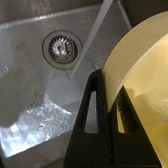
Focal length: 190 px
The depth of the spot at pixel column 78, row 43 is 0.55m.
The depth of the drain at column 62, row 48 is 0.53m.
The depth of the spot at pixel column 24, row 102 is 0.48m.
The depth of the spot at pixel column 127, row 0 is 0.56m.
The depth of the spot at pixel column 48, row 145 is 0.47m.
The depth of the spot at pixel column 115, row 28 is 0.58m.
